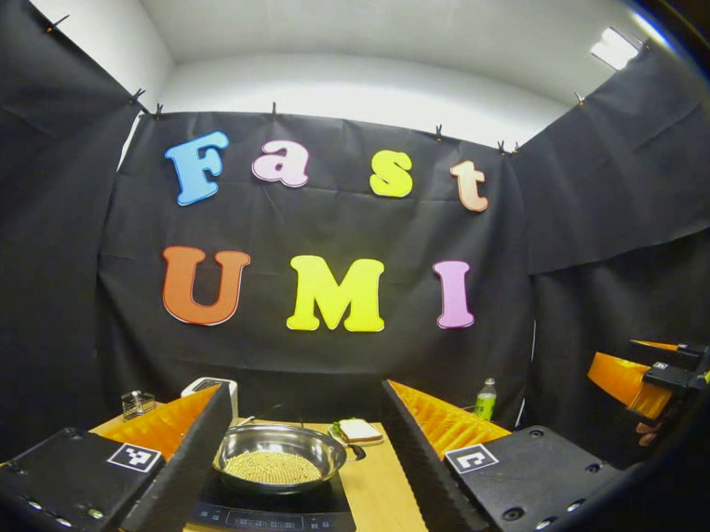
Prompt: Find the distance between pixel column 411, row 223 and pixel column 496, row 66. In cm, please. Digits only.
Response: 243.8

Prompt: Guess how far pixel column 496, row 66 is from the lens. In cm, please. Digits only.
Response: 200.3

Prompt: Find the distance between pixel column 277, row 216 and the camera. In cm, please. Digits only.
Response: 108.7

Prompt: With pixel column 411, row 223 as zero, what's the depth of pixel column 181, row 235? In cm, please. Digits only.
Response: -25.6

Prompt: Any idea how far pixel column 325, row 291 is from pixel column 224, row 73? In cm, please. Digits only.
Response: 224.4

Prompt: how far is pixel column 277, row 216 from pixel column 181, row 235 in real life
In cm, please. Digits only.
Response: 37.4

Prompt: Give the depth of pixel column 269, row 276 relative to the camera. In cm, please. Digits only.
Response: 102.0

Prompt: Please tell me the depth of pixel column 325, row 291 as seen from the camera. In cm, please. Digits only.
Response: 106.1

